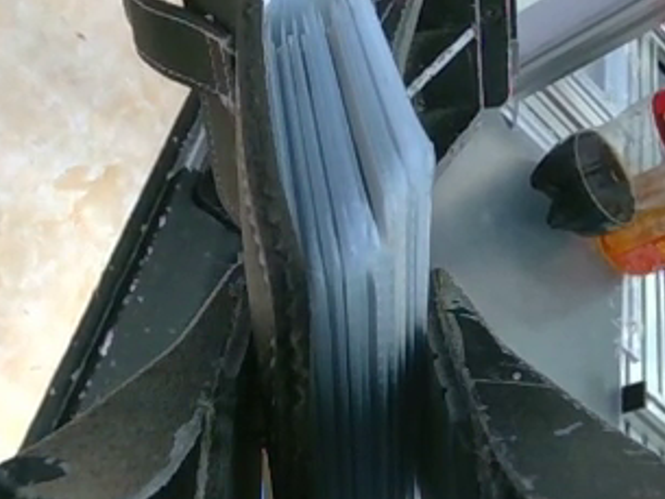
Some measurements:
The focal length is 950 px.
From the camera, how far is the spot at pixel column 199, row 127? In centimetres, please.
The camera is 66.5 centimeters from the spot at pixel column 199, row 127.
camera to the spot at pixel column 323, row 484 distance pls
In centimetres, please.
Its depth is about 11.4 centimeters.
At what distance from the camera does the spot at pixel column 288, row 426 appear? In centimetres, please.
11.3 centimeters from the camera.
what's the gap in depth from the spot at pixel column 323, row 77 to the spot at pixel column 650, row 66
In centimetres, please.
117.7 centimeters.
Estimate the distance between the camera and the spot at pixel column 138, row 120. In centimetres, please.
The camera is 62.8 centimeters from the spot at pixel column 138, row 120.
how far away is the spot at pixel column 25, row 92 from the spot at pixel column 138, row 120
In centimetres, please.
8.2 centimeters
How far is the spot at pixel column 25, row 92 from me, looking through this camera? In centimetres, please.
Looks like 57.0 centimeters.
